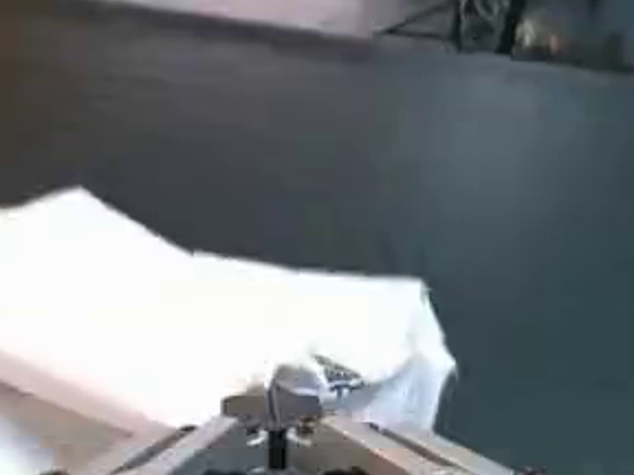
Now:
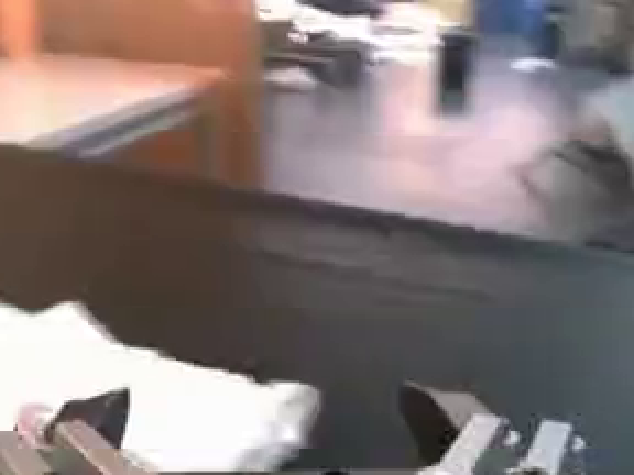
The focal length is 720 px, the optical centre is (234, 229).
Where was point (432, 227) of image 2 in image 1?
[142, 11]
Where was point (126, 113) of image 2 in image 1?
out of view
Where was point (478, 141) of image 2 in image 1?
out of view
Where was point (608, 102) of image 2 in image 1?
out of view
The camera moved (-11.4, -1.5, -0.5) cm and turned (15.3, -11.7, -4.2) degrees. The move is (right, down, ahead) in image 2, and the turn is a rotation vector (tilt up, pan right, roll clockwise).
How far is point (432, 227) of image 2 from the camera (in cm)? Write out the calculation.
Match in image 1: (142, 11)
Lens distortion: small
Corrected for the turn = (142, 11) rotated by (-15.3, 11.7, 4.2) degrees = (300, 210)
Parallax in x = 300 - 432 = -132 px
Pixels from centre = 300 - 234 = 66 px
Depth = (focal length · move right - pixels from centre · move ahead) / parallax = (720 · (-11.4) - 66 · (-0.5)) / (-132) = (-8208 - (-33)) / (-132) = -8175 / (-132) = 61.9 cm
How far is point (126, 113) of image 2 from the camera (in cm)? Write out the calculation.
Match in image 1: out of view, so can't triangulate
Depth ≈ 106.2 cm
